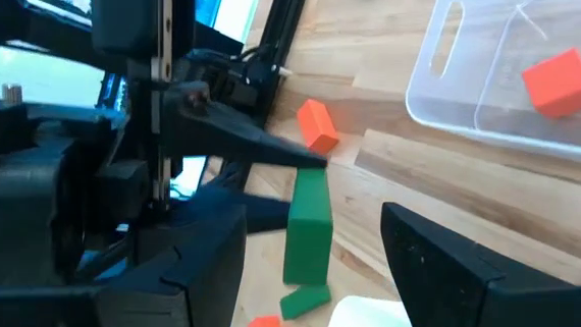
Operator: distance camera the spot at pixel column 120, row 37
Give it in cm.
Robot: Roughly 14.1 cm from the viewpoint.
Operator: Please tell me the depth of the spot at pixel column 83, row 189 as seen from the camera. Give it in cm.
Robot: I'd estimate 13.7 cm.
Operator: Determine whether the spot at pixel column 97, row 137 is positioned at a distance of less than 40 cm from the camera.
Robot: yep
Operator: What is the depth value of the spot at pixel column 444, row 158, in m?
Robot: It's roughly 0.293 m from the lens.
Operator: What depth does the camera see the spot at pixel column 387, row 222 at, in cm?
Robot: I'd say 10.1 cm.
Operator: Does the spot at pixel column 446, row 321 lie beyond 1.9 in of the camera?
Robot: yep
